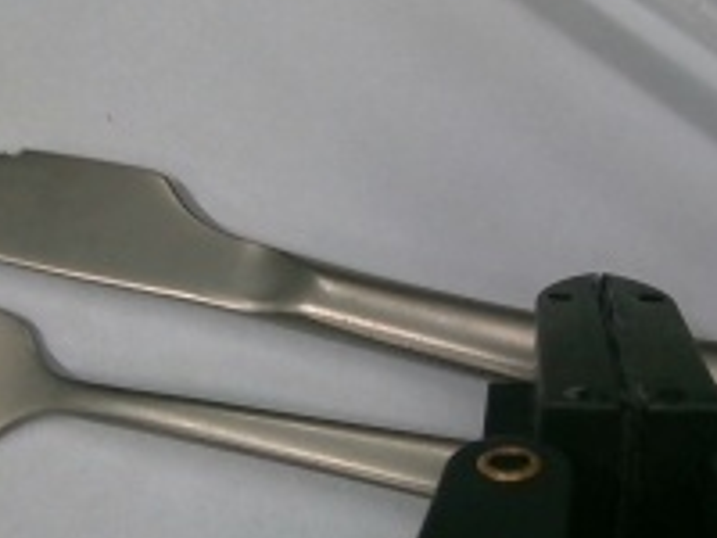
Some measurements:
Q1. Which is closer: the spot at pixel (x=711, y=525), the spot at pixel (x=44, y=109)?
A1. the spot at pixel (x=711, y=525)

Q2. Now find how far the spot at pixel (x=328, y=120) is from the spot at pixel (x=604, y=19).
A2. 53 millimetres

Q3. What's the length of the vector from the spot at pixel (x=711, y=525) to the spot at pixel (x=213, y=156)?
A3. 102 millimetres

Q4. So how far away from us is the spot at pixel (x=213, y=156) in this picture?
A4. 139 millimetres

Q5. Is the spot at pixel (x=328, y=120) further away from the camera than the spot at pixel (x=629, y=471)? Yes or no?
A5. yes

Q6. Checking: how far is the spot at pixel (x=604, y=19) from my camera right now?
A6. 138 millimetres

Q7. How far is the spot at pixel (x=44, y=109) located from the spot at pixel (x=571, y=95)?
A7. 91 millimetres

